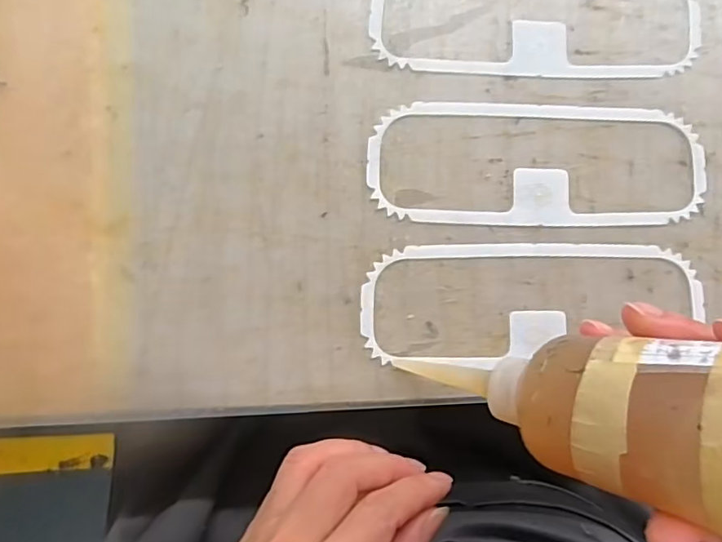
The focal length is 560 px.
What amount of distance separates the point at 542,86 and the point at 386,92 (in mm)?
91

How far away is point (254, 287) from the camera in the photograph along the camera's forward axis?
304mm

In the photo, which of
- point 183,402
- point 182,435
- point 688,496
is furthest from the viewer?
point 182,435

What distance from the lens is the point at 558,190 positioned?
30.9 centimetres

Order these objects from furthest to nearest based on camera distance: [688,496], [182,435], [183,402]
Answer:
1. [182,435]
2. [183,402]
3. [688,496]

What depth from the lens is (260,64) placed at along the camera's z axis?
1.014 ft

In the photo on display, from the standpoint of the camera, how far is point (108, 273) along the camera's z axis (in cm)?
30.2

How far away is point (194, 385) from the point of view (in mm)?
299

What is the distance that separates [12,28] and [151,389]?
0.20m

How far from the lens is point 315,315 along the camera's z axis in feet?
1.00

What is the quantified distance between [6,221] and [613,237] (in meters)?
0.32

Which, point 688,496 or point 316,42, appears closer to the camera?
point 688,496

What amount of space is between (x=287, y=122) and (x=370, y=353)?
5.26 inches

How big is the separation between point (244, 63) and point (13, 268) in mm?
158

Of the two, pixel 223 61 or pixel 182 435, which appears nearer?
pixel 223 61

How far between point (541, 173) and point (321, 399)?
17.4 cm

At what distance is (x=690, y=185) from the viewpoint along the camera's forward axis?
311 millimetres

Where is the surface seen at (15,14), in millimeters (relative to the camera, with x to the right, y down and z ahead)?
(-178, -133, 301)

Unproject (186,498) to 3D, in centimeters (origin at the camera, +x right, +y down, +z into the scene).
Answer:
(-11.8, 15.4, 39.4)

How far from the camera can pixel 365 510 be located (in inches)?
9.80

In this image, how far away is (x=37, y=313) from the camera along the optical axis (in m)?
0.30

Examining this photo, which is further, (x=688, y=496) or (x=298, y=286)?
(x=298, y=286)

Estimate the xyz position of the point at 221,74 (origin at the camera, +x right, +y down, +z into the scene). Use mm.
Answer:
(-75, -106, 308)
